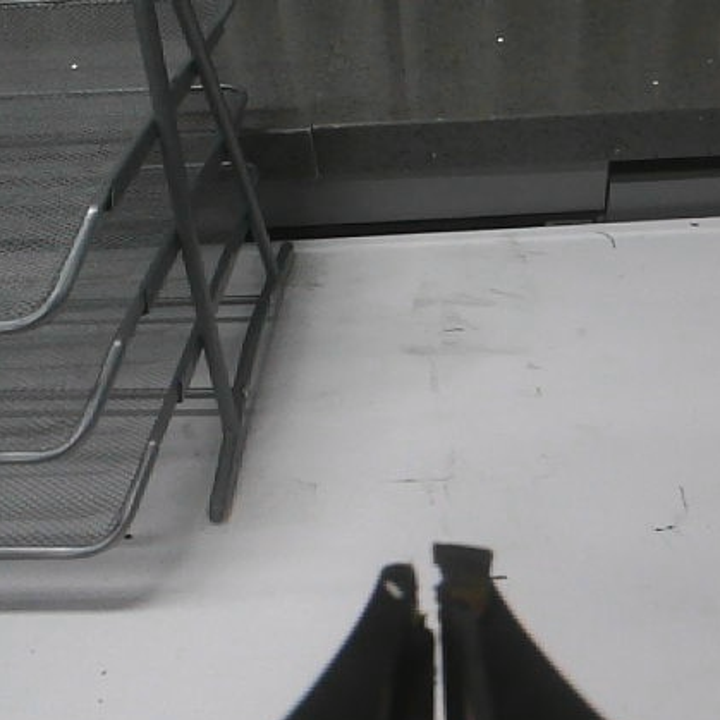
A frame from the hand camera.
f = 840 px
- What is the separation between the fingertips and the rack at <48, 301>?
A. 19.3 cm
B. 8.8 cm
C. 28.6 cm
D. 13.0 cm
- C
